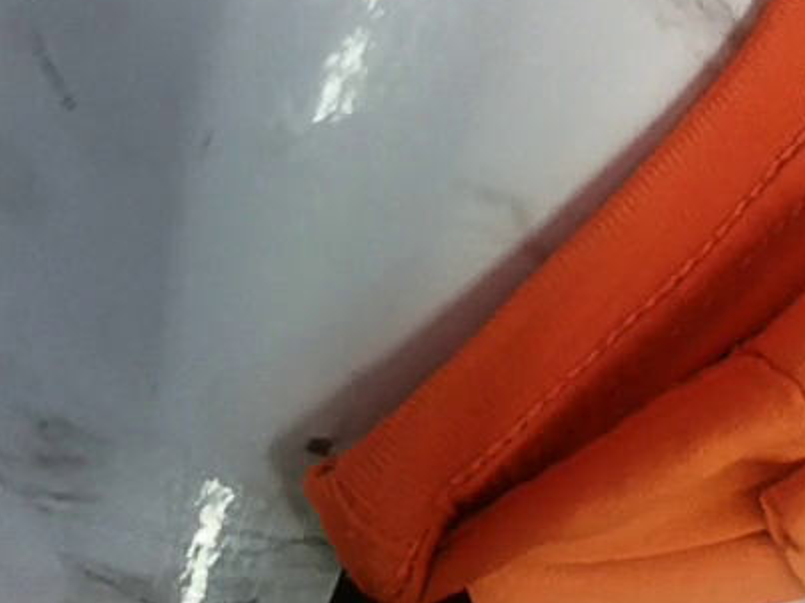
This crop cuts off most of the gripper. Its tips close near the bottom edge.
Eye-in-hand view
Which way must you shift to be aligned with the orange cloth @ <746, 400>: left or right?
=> right
